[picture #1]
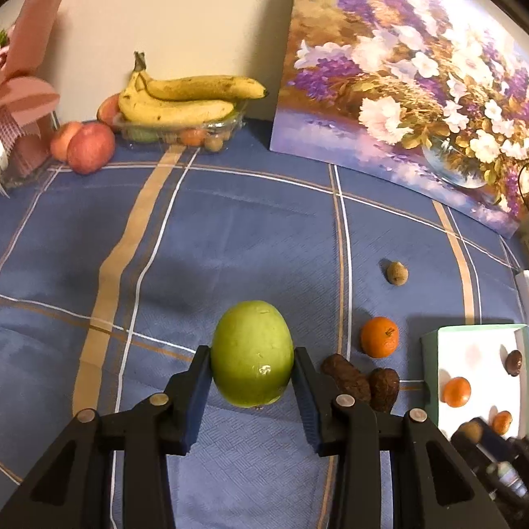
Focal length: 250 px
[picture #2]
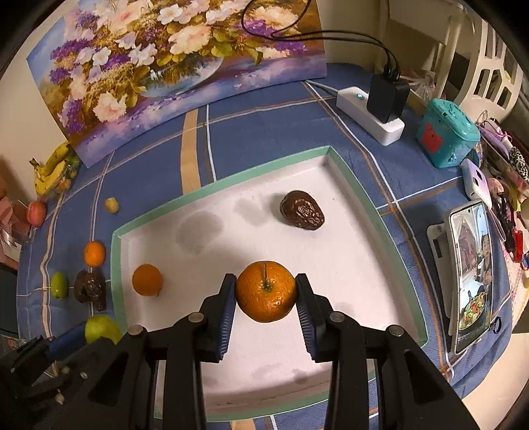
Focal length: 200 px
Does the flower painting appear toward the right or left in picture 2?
left
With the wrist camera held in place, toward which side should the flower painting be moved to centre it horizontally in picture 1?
left
